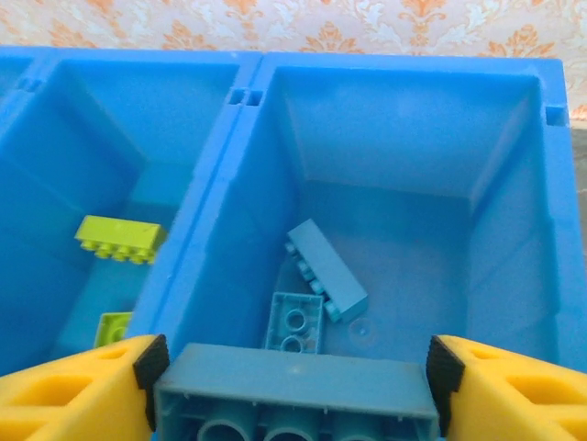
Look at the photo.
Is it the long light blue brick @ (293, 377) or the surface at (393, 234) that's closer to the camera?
The long light blue brick @ (293, 377) sits closer.
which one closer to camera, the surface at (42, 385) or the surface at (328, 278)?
the surface at (42, 385)
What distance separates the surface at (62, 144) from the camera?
24.7 cm.
